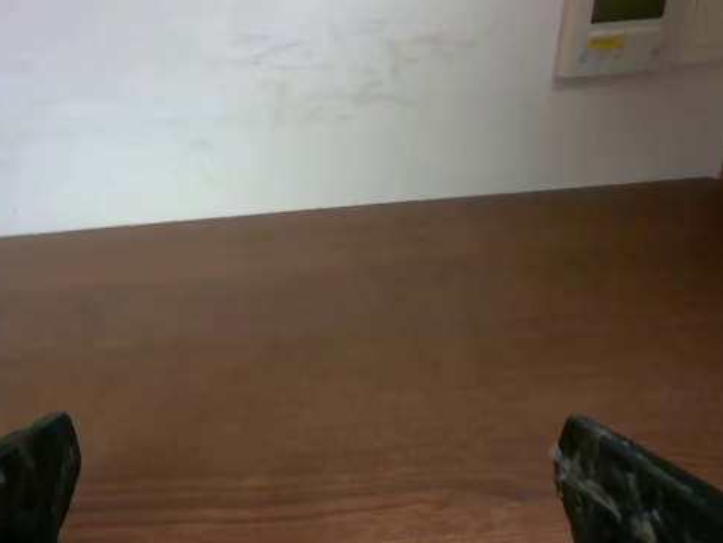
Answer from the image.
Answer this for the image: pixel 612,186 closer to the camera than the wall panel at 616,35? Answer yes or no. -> No
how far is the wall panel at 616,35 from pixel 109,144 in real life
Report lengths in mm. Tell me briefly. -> Going straight from pixel 109,144 to the wall panel at 616,35 covers 591 millimetres.
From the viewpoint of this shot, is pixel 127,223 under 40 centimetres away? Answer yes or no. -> No
